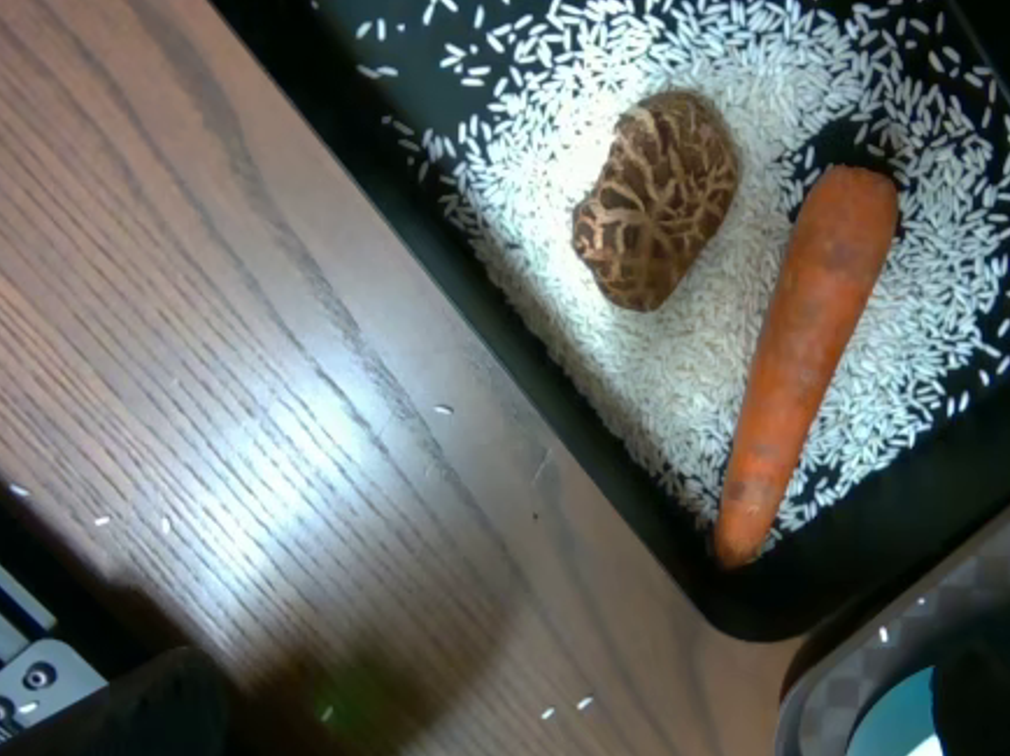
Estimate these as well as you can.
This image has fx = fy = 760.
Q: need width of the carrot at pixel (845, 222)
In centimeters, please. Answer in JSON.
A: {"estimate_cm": 2.4}
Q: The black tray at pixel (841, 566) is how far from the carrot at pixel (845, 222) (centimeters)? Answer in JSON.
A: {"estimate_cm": 11.7}
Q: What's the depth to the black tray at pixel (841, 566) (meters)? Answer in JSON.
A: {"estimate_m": 0.262}
